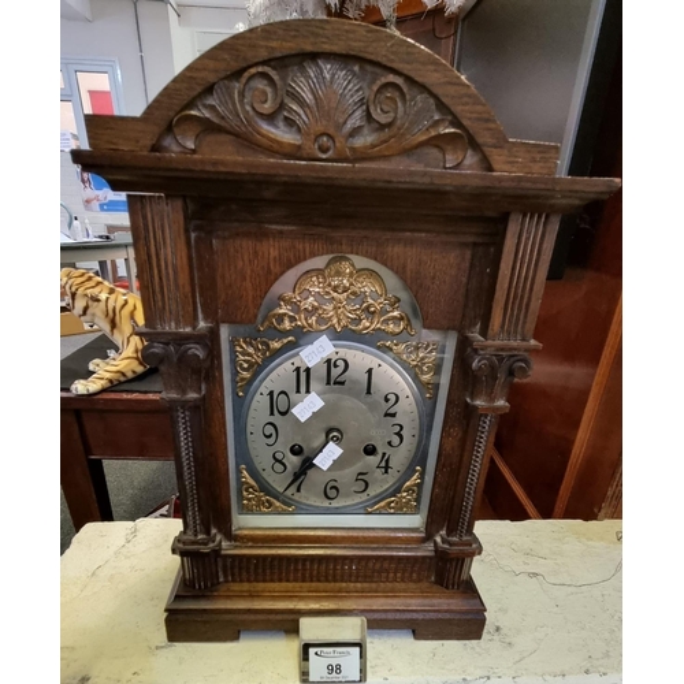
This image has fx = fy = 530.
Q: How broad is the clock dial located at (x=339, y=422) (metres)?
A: Something like 0.144 metres.
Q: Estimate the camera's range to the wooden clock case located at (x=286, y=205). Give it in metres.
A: Approximately 0.358 metres.
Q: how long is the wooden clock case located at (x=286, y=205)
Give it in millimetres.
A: 407 millimetres end to end.
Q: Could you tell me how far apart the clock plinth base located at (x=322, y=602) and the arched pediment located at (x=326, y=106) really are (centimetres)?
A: Around 39.1 centimetres.
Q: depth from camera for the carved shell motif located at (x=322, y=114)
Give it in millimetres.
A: Somewhere near 332 millimetres.
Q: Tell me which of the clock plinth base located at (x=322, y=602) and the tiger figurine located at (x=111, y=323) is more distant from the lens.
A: The more distant is the tiger figurine.
